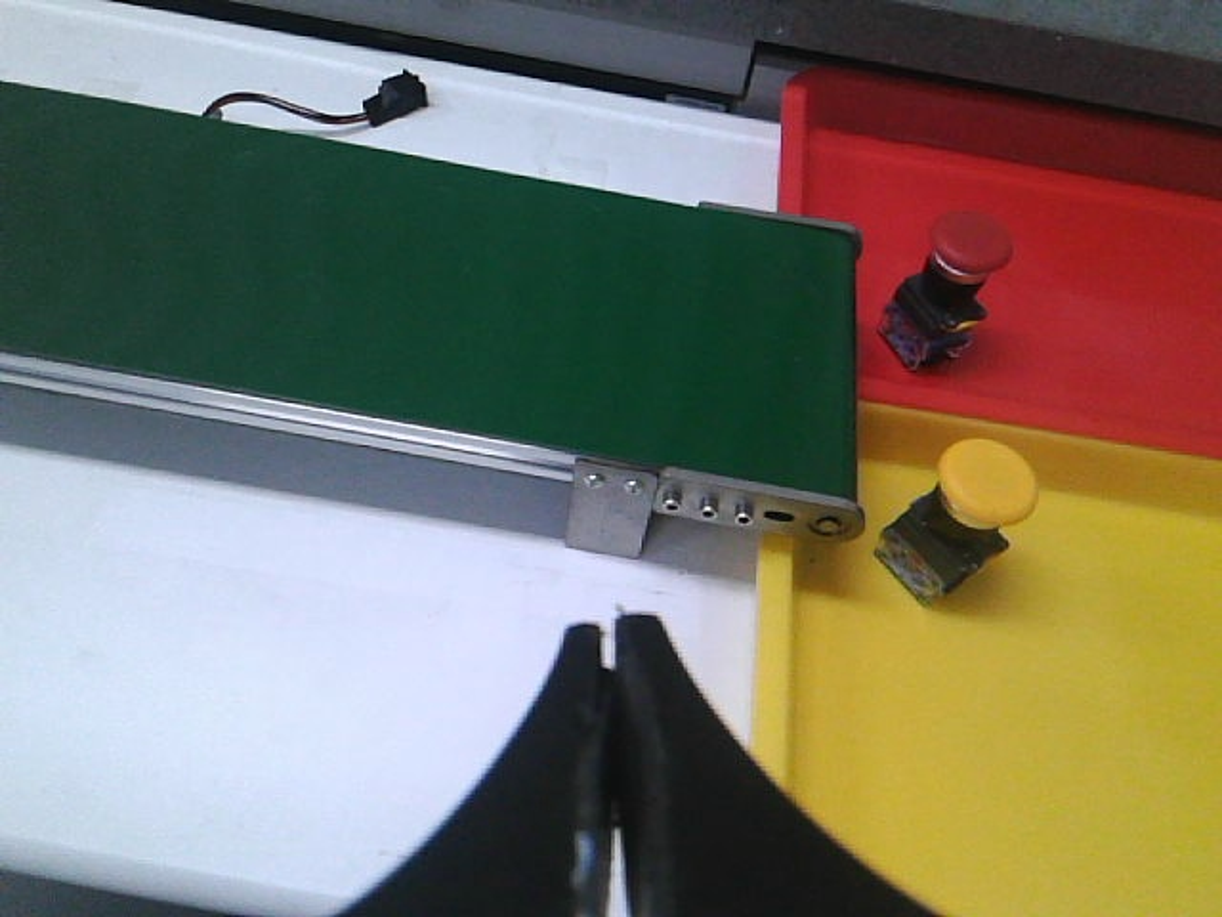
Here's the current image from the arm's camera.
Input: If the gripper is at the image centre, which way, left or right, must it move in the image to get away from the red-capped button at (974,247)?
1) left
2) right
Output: 1
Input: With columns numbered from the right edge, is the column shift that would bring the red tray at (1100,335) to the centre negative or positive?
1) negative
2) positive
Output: 2
